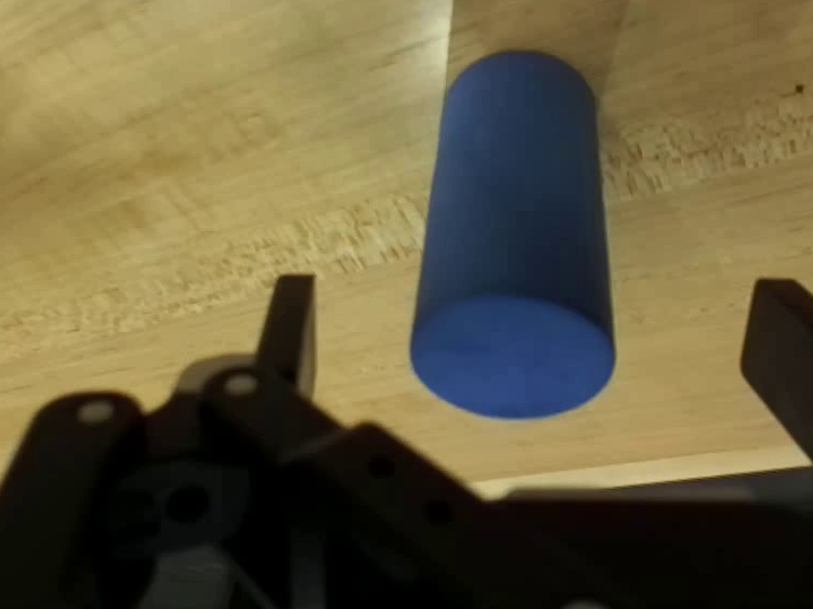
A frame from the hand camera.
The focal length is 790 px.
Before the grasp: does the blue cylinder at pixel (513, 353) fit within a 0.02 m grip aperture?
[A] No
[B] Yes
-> A
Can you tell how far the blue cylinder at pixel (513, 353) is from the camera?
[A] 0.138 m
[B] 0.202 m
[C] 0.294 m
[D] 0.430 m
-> A
